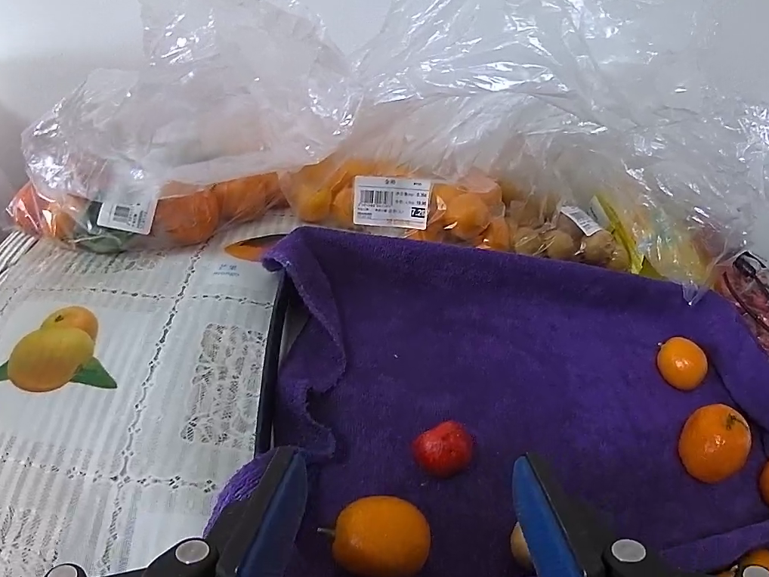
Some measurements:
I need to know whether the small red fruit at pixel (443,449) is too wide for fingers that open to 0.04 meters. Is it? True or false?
false

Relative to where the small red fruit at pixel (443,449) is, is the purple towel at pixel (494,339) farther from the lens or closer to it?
farther

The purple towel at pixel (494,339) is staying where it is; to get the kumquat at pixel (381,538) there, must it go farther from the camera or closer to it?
farther

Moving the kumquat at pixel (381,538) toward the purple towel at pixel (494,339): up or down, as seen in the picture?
up

